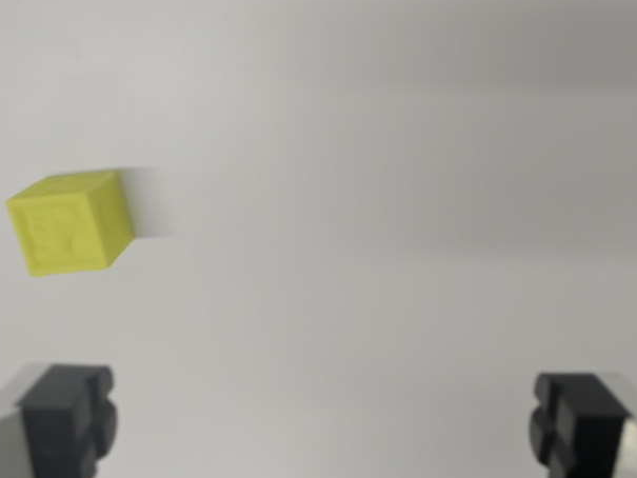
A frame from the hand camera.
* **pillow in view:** no
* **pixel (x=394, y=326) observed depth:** 0.418 m
